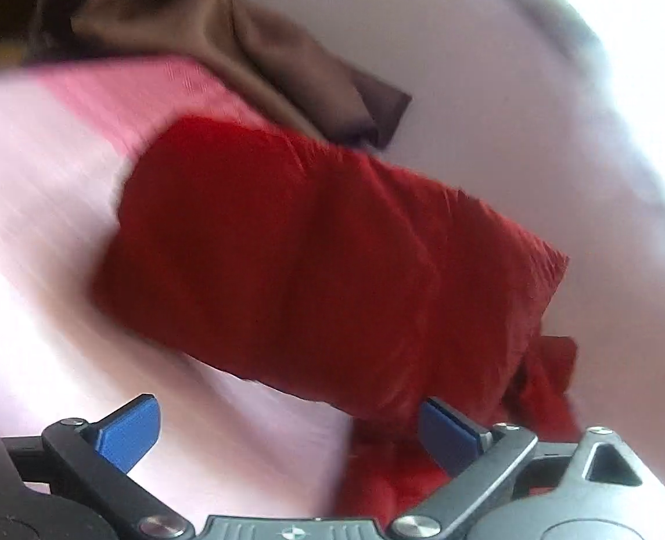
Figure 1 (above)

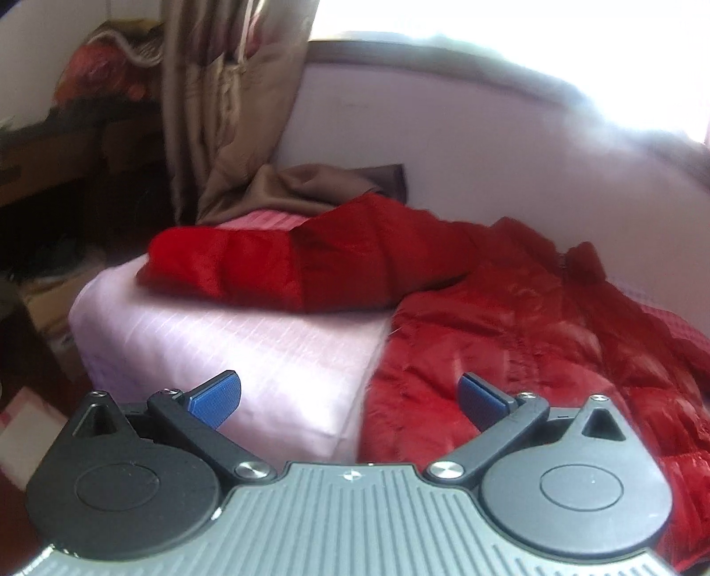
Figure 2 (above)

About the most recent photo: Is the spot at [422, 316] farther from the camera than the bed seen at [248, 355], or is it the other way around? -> The spot at [422, 316] is further.
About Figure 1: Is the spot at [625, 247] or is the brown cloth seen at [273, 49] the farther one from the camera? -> The spot at [625, 247] is deeper.
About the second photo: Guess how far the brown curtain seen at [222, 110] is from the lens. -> The camera is 63.3 centimetres from the brown curtain seen at [222, 110].
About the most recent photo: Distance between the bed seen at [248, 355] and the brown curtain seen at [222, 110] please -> Somewhere around 63.9 centimetres.
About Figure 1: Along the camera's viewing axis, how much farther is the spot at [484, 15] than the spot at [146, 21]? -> 8.9 centimetres, approximately.
